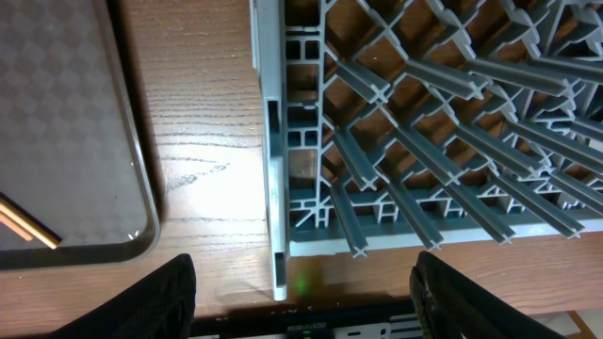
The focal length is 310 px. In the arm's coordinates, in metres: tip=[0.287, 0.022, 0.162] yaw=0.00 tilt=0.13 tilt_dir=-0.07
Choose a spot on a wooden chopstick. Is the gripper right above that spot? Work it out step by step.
Wooden chopstick: at (51, 238)
Where the gripper would land: (281, 175)
Offset right in the image ≈ -0.206 m
Offset up in the image ≈ -0.104 m
Image right, in the arm's axes = (cos(yaw), sin(yaw)) = (cos(0.00), sin(0.00)) = (1.000, 0.000)
Image up, in the arm's axes = (-sin(yaw), cos(yaw)) = (0.000, 1.000)
Move = offset right × image right + offset up × image up = -0.206 × (1.000, 0.000) + (-0.104) × (0.000, 1.000) = (-0.206, -0.104) m
Goal = tip + move = (0.287, 0.022) + (-0.206, -0.104) = (0.081, -0.082) m
Length of the move = √((-0.206)² + (-0.104)²) = 0.231 m
Lined up (within 0.02 m)? 0.231 ≥ 0.02, so no
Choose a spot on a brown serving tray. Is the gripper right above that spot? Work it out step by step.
Brown serving tray: at (73, 178)
Where the gripper would land: (281, 175)
Offset right in the image ≈ -0.169 m
Offset up in the image ≈ -0.045 m
Image right, in the arm's axes = (cos(yaw), sin(yaw)) = (cos(0.00), sin(0.00)) = (1.000, 0.000)
Image up, in the arm's axes = (-sin(yaw), cos(yaw)) = (0.000, 1.000)
Move = offset right × image right + offset up × image up = -0.169 × (1.000, 0.000) + (-0.045) × (0.000, 1.000) = (-0.169, -0.045) m
Goal = tip + move = (0.287, 0.022) + (-0.169, -0.045) = (0.118, -0.023) m
Length of the move = √((-0.169)² + (-0.045)²) = 0.175 m
Lined up (within 0.02 m)? 0.175 ≥ 0.02, so no
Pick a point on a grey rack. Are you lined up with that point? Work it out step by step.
Grey rack: at (545, 103)
Where the gripper would land: (281, 175)
Offset right in the image ≈ 0.226 m
Offset up in the image ≈ 0.013 m
Image right, in the arm's axes = (cos(yaw), sin(yaw)) = (cos(0.00), sin(0.00)) = (1.000, 0.000)
Image up, in the arm's axes = (-sin(yaw), cos(yaw)) = (0.000, 1.000)
Move = offset right × image right + offset up × image up = 0.226 × (1.000, 0.000) + 0.013 × (0.000, 1.000) = (0.226, 0.013) m
Goal = tip + move = (0.287, 0.022) + (0.226, 0.013) = (0.513, 0.035) m
Length of the move = √(0.226² + 0.013²) = 0.226 m
Lined up (within 0.02 m)? 0.226 ≥ 0.02, so no
